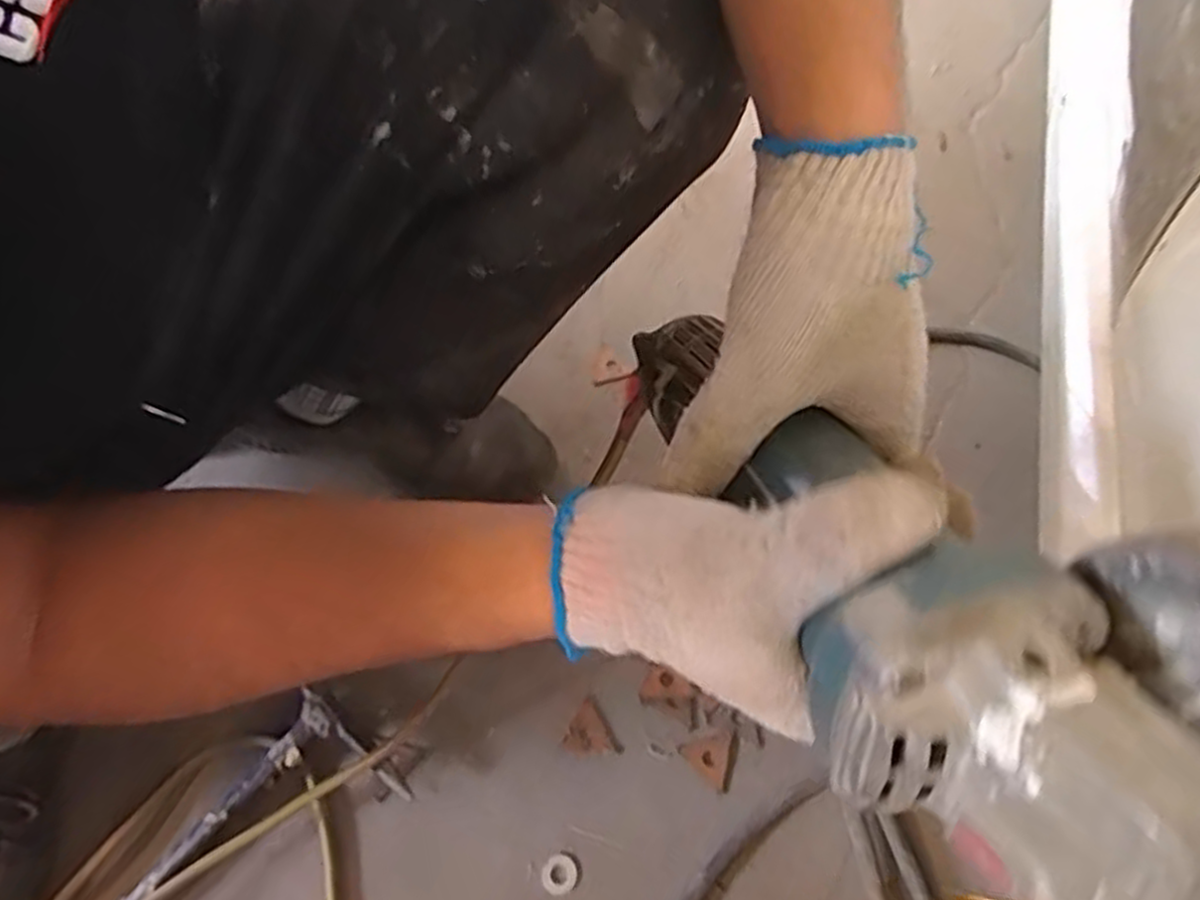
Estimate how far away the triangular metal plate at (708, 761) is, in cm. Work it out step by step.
Edges: (718, 729), (719, 794)
True span: about 4.7 cm
Apparent span = sqrt((719 - 718)^2 + (794 - 729)^2) = 65 px
Focal length: about 760 px
Depth = focal length * true span / apparent span = 760 * 4.7 / 65 = 55.0 cm
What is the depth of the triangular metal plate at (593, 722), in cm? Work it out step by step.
Edges: (562, 745), (623, 745)
True span: about 4.5 cm
Apparent span = 623 - 562 = 61 px
Depth = focal length * true span / apparent span = 760 * 4.5 / 61 = 56.1 cm
